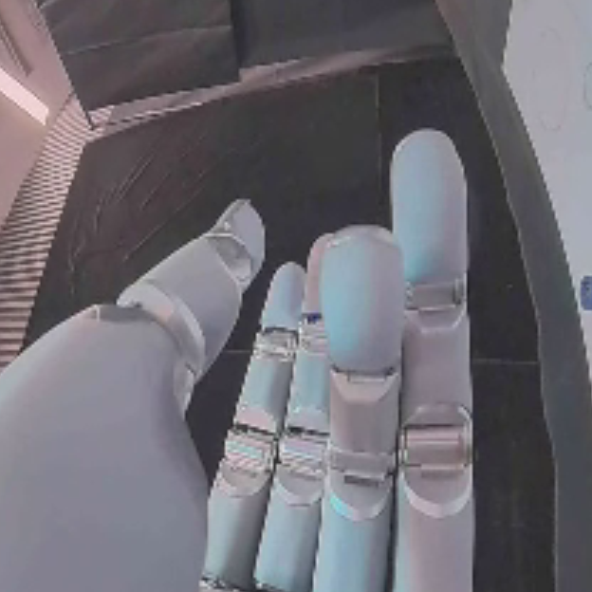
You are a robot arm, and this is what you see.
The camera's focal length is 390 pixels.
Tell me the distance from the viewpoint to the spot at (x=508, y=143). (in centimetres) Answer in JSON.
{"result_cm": 35}
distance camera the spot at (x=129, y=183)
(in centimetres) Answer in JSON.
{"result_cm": 114}
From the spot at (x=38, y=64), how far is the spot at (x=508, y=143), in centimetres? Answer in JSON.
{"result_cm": 257}
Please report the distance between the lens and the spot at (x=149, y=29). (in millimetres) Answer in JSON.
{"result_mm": 1104}
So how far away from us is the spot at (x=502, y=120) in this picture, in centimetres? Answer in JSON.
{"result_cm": 36}
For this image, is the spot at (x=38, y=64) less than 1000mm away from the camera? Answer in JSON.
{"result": false}
